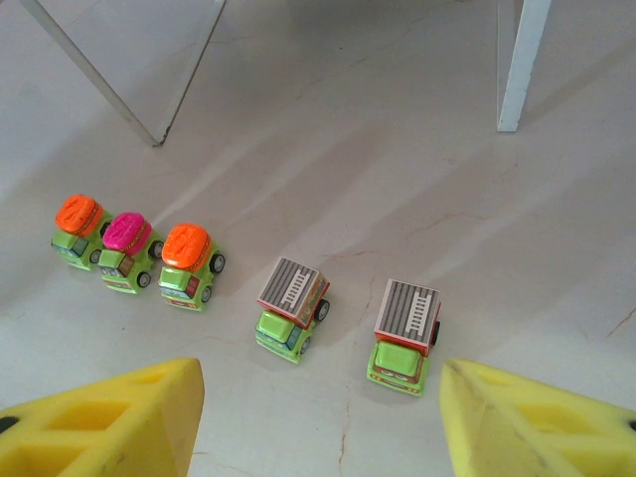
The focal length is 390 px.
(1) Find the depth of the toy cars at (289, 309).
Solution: 203 mm.
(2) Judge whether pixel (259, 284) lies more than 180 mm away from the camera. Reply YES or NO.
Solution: YES.
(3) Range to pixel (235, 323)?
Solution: 248 mm.
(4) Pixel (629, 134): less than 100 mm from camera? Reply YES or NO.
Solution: NO.
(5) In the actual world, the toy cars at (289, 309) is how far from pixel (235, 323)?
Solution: 61 mm.
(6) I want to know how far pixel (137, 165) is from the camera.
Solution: 338 mm.
